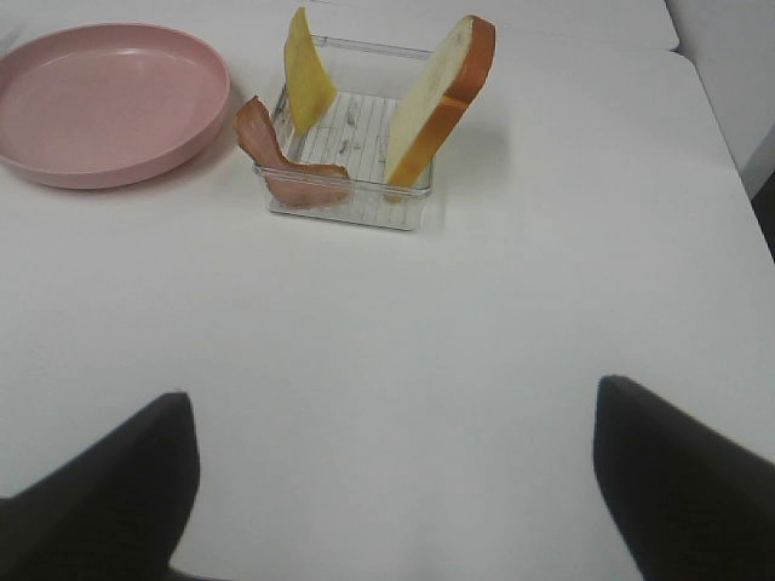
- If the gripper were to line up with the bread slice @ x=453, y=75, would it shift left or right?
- Right.
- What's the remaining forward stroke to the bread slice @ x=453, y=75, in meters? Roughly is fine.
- About 0.34 m.
